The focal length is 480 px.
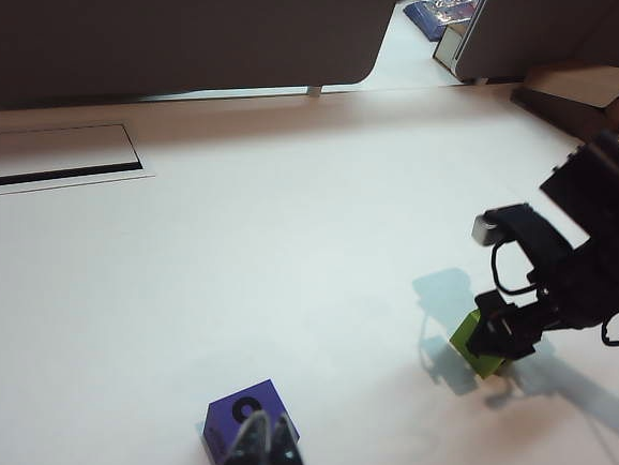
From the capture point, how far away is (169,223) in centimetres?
54.6

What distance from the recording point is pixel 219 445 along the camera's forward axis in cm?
35.7

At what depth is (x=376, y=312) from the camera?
1.712 feet

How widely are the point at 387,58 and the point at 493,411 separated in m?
0.766

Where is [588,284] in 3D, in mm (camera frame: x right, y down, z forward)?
(215, 40, 372)

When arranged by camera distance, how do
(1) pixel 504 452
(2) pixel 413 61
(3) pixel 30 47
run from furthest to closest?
1. (2) pixel 413 61
2. (3) pixel 30 47
3. (1) pixel 504 452

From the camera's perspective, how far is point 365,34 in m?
0.771

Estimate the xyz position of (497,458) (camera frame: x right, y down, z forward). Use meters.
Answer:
(0.169, 0.203, 0.433)

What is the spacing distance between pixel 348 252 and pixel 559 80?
2.148 ft

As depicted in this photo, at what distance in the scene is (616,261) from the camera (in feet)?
1.158

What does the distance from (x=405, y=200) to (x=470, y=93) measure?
0.433 metres

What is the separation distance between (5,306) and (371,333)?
1.110 feet

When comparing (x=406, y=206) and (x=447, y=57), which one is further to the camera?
(x=447, y=57)

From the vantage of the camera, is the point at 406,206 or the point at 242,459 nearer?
the point at 242,459

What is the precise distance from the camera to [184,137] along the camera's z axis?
66.3cm

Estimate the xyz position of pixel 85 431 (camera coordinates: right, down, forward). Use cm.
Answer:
(-17.1, 15.2, 37.4)

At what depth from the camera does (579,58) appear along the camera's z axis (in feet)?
3.602

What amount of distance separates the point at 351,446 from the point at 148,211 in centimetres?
33.0

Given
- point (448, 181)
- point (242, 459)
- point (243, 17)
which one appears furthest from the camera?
point (448, 181)

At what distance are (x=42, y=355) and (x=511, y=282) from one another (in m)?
0.515

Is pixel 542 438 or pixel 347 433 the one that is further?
pixel 542 438

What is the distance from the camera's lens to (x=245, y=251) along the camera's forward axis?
0.542 meters

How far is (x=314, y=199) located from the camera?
2.077 feet
